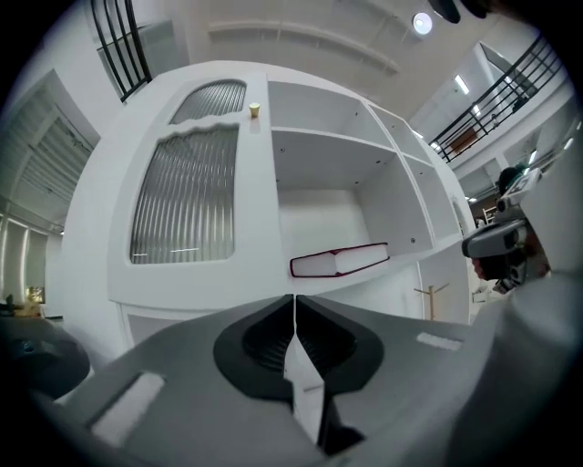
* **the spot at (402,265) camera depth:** 22.3 cm
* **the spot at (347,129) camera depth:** 52.2 cm
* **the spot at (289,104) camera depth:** 41.4 cm
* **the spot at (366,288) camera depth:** 44.4 cm
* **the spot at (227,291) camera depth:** 14.2 cm
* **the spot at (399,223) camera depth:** 36.6 cm
